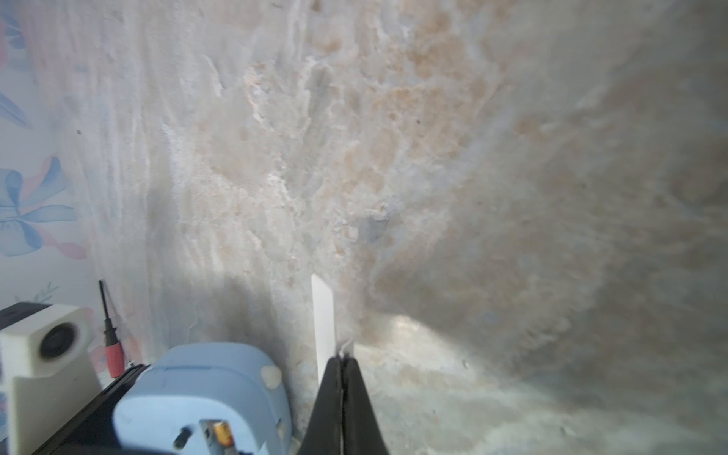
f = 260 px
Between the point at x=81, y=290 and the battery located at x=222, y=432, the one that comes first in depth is the battery located at x=222, y=432.
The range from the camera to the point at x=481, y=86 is 3.1in.
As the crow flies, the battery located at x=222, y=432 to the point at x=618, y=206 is 7.4in.
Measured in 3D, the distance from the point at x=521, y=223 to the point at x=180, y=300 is 11.3in.
